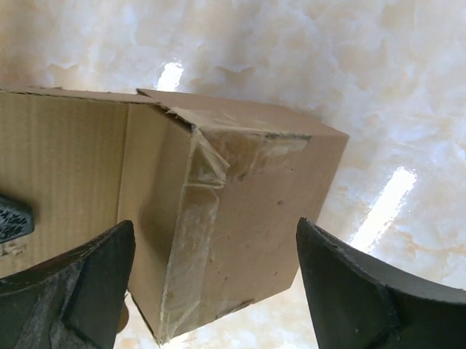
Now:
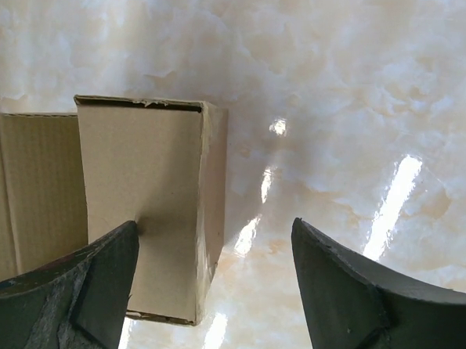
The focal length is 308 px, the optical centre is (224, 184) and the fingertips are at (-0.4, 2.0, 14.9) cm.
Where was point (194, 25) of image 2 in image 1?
[282, 23]
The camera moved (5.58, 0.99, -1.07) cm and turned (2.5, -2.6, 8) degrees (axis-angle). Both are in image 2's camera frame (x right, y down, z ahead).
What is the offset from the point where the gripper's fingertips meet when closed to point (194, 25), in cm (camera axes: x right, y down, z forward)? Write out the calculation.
Match in image 1: (282, 23)
Lens distortion: small
Without the rotation = (282, 23) rotated by (-2.5, 2.6, -8) degrees = (273, 31)
Parallax in x = 273 - 194 = 79 px
Pixels from centre = 273 - 224 = 49 px
Depth = (focal length × move right - pixels from centre × move ahead) / parallax = (308 × 5.58 - 49 × (-1.07)) / 79 = (1718.64 - (-52.43)) / 79 = 1771.07 / 79 = 22.4 cm
Right of the camera = (x - centre x) × depth / focal length = (194 - 224) × 22.4 / 308 = -2.2 cm
Down from the camera = (y - centre y) × depth / focal length = (25 - 184) × 22.4 / 308 = -11.6 cm
From the fingertips = (right, down, depth) - fingertips = (-2.2, -11.6, 22.4) - (-0.4, 2.0, 14.9) = (-1.8, -13.6, 7.5) cm
If I closed now, would that point be between the fingertips? no
